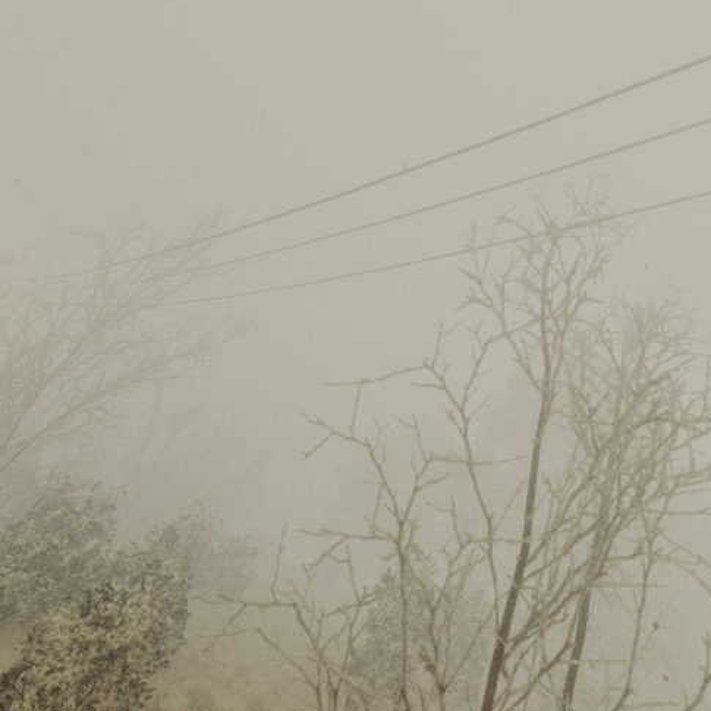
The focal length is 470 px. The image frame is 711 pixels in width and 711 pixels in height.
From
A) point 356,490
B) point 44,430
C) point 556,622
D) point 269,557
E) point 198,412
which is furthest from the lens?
point 269,557

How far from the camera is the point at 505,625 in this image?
5.01 metres

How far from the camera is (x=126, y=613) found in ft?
28.7

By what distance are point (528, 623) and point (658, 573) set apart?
1171 inches

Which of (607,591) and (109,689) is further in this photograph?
(607,591)

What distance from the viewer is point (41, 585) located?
1246 centimetres

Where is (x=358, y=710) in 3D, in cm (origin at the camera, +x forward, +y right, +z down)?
(1305, 21, 921)

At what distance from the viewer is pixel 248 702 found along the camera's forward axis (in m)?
11.7

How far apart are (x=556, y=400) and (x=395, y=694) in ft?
81.8

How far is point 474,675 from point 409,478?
2543 centimetres

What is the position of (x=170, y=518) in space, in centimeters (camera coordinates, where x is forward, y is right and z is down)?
(3123, -1113, 995)

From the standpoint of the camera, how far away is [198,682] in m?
11.8

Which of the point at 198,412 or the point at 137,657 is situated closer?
the point at 137,657

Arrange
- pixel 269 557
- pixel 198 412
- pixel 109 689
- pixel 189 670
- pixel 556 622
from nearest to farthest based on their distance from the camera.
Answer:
pixel 556 622
pixel 109 689
pixel 189 670
pixel 198 412
pixel 269 557

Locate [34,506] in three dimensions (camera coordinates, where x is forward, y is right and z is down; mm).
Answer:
(17654, -10783, 5071)

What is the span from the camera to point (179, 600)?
12377 mm

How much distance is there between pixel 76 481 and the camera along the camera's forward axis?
17766 mm

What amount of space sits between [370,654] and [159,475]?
20507mm

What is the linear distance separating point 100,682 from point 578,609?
7.90 metres

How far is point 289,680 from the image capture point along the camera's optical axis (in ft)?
44.5

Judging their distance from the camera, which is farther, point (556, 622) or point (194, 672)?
point (194, 672)

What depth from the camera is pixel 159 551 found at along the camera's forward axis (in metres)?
17.7
